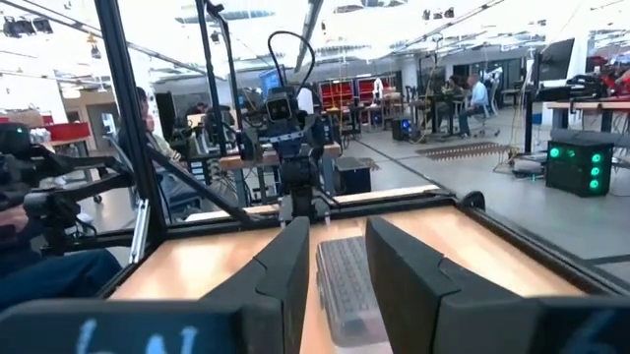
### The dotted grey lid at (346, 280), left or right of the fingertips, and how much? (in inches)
1 right

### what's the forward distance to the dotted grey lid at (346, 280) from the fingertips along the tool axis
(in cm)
24

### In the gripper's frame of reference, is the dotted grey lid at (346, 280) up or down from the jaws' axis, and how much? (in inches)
8 down

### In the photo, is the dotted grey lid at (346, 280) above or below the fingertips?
below

